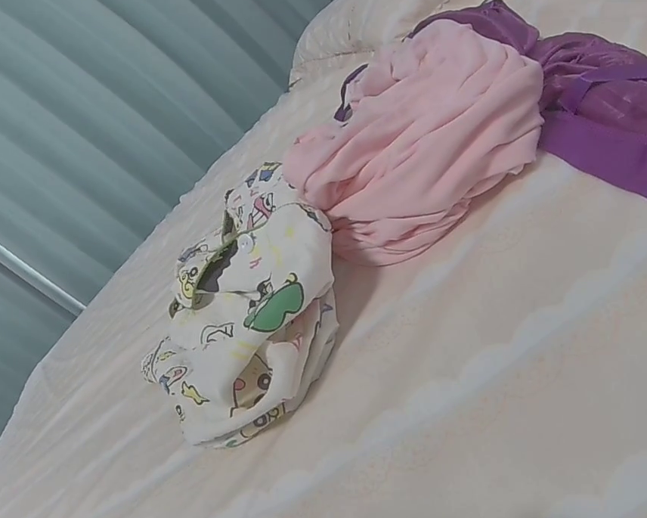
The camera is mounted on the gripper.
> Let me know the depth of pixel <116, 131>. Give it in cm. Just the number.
135.5
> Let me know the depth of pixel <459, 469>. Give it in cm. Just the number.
14.5
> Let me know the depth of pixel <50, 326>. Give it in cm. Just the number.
159.3
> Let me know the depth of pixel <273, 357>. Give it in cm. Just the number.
21.7
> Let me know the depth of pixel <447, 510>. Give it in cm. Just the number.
13.5
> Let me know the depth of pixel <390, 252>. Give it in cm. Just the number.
26.9
